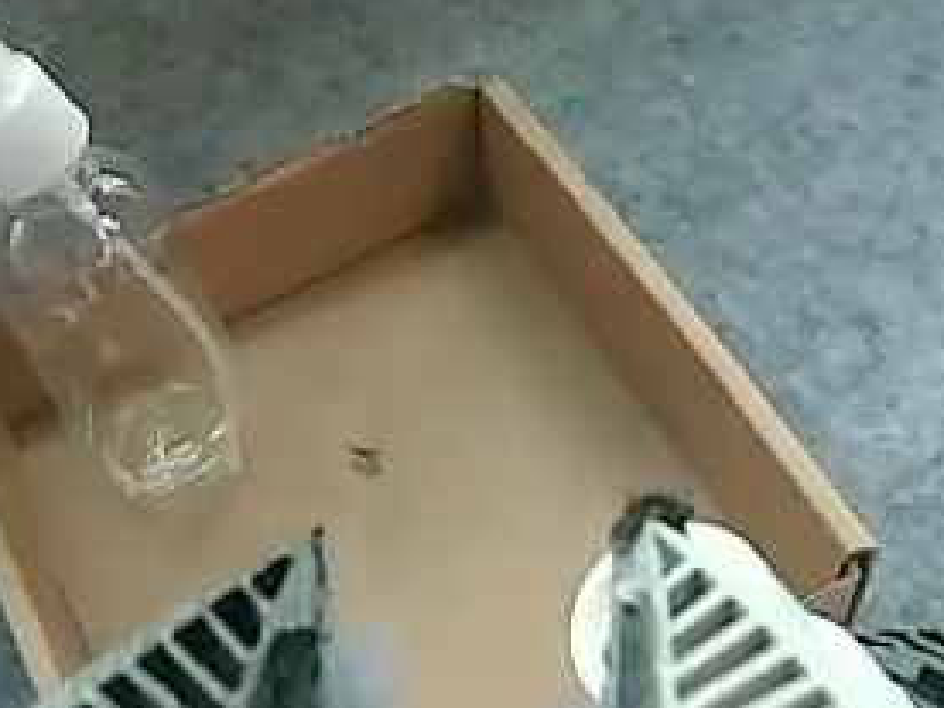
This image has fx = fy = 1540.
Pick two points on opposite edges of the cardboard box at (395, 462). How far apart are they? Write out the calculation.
Actual size ~ 15.4 cm
Opposite edges: (13, 642), (704, 318)
Apparent size = sqrt((704 - 13)**2 + (642 - 318)**2) = 763 px
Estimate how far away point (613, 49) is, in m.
0.423
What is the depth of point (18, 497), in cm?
35.9
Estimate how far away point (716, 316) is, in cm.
36.9
